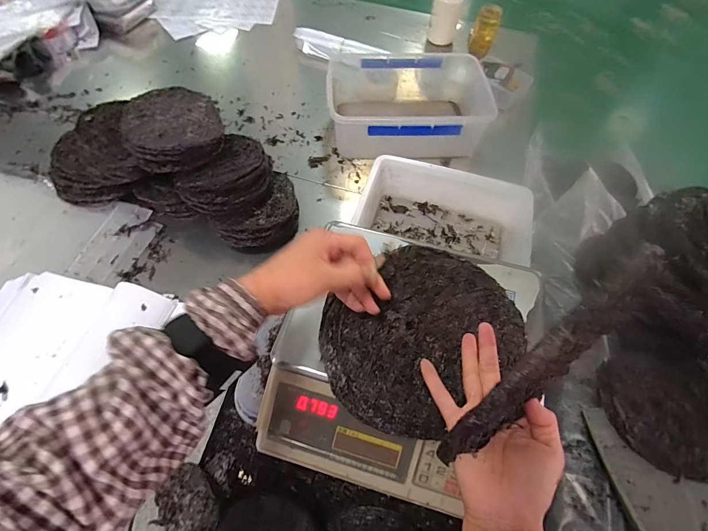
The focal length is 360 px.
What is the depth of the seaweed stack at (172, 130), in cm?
77.7
